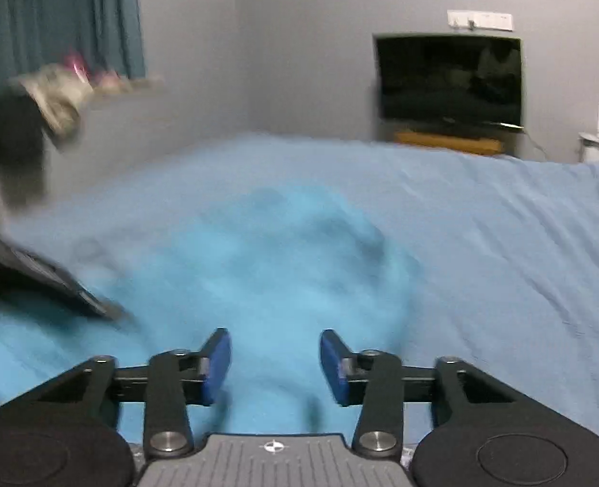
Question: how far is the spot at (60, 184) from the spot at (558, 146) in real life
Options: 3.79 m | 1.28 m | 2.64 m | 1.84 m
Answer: 2.64 m

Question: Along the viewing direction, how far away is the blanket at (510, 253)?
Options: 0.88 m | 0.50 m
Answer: 0.50 m

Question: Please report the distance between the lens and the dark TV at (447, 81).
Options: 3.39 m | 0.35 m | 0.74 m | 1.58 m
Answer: 1.58 m

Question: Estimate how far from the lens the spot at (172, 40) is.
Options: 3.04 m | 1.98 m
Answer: 1.98 m

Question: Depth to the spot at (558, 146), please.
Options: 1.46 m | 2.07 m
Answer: 1.46 m

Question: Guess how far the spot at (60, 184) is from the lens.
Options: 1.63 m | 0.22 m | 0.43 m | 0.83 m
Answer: 1.63 m

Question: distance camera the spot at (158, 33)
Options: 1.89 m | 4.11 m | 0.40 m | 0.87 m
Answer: 1.89 m

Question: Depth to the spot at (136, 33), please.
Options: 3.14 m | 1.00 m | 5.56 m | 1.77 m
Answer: 1.77 m

